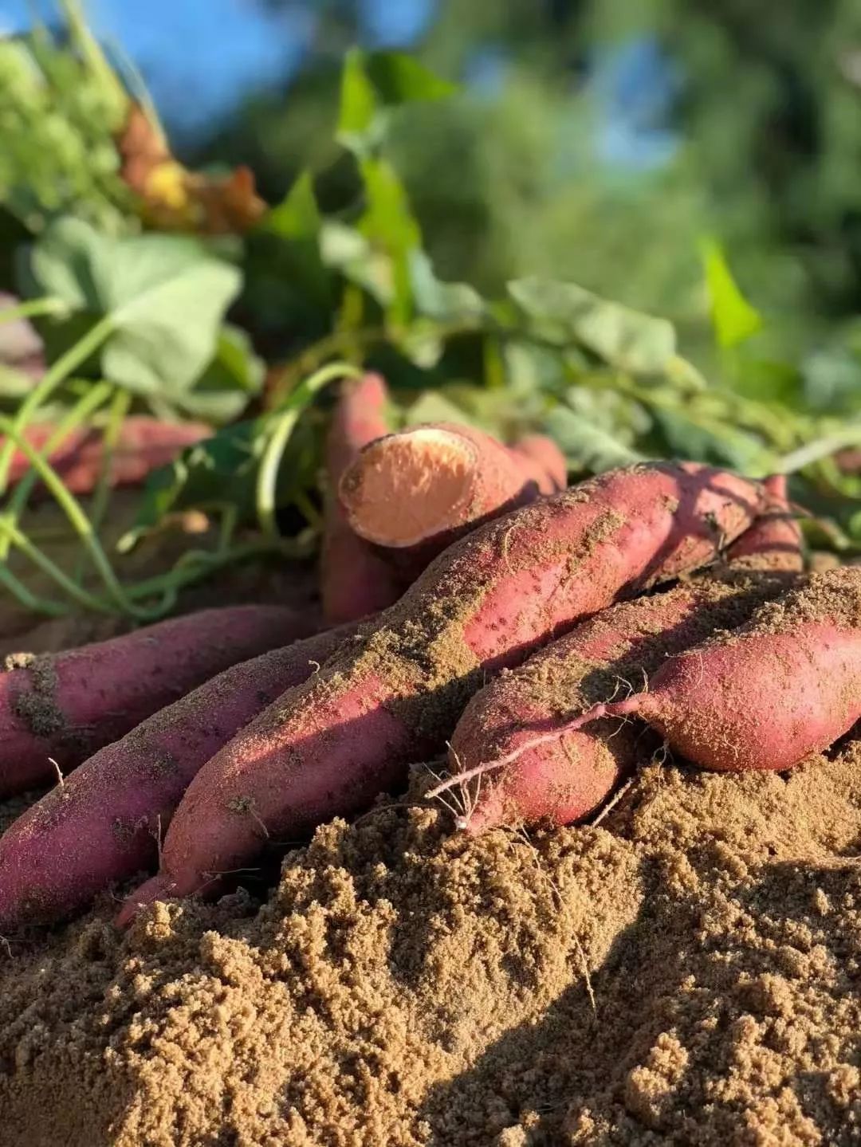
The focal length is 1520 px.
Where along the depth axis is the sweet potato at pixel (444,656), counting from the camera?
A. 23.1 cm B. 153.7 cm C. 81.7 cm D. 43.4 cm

D

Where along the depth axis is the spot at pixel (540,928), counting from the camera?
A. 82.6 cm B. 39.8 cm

B

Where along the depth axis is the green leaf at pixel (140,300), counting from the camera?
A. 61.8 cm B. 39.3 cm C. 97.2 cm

A

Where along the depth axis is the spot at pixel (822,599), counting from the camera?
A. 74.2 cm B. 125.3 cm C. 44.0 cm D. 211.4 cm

C

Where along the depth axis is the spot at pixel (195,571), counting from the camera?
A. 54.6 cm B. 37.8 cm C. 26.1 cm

A

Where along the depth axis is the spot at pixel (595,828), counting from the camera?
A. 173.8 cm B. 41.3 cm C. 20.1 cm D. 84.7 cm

B

